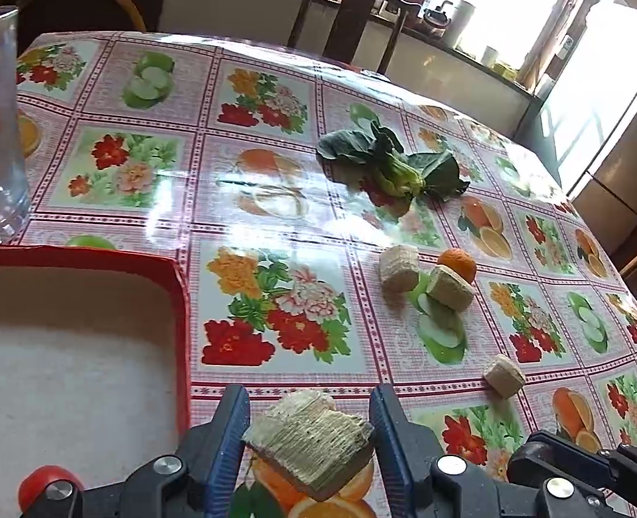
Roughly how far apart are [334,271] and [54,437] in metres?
0.209

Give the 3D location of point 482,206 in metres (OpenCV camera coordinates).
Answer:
(0.198, -0.067, 0.421)

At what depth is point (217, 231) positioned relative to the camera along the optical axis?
0.850ft

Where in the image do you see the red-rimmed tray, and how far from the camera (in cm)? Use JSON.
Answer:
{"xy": [23, 258], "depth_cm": 16.2}

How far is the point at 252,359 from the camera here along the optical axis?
0.200 m

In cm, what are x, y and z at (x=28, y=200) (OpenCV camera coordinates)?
(-20.6, -4.8, 20.7)

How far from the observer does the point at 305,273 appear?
0.258 meters

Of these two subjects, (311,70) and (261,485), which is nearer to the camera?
(261,485)

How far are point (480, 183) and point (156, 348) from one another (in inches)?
16.88

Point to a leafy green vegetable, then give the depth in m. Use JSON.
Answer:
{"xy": [397, 170], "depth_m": 0.354}

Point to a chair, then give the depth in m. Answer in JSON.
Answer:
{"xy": [351, 15], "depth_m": 1.202}

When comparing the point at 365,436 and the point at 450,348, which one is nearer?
the point at 365,436

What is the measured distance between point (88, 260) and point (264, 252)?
120 mm

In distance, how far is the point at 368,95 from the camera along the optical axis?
0.454 m

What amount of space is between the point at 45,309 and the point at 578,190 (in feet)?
5.598

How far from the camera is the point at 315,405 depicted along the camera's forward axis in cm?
10.4

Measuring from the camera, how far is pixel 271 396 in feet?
0.612

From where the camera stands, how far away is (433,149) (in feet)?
1.510

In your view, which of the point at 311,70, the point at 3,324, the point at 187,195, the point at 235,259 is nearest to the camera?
the point at 3,324

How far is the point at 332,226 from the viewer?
0.305 meters

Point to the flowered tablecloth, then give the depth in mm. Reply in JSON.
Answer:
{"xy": [132, 173], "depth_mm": 270}
